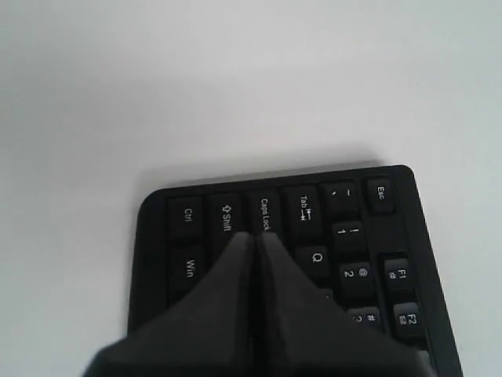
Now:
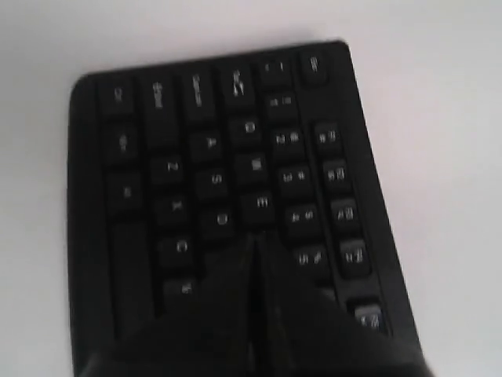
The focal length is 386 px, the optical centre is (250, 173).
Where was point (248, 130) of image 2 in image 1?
[315, 260]
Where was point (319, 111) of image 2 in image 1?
[387, 241]
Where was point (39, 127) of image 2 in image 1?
[105, 238]
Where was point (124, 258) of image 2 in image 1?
out of view
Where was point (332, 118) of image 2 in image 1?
[400, 249]
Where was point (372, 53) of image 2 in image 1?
[432, 176]
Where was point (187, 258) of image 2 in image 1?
out of view
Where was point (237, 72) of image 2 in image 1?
[305, 198]
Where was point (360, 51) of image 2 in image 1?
[421, 173]
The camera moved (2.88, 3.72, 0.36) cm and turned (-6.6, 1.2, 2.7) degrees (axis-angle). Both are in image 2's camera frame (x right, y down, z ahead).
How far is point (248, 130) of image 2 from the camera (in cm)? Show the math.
Same point in image 1: (315, 260)
Lens distortion: small
With the camera's turn undone = (315, 260) rotated by (6.6, -1.2, -2.7) degrees = (308, 211)
Shift in y = 211 − 130 = 81 px
Pixels from centre = 211 − 173 = 38 px
Depth = (focal length × move down − pixels from centre × move ahead) ÷ shift = (386 × 3.72 − 38 × 0.36) ÷ 81 = (1435.92 − 13.68) ÷ 81 = 1422.24 ÷ 81 = 17.6 cm
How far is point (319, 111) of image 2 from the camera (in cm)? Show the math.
Same point in image 1: (387, 241)
Lens distortion: small
With the camera's turn undone = (387, 241) rotated by (6.6, -1.2, -2.7) degrees = (378, 189)
Shift in y = 189 − 111 = 78 px
Pixels from centre = 189 − 173 = 16 px
Depth = (focal length × move down − pixels from centre × move ahead) ÷ shift = (386 × 3.72 − 16 × 0.36) ÷ 78 = (1435.92 − 5.76) ÷ 78 = 1430.16 ÷ 78 = 18.3 cm
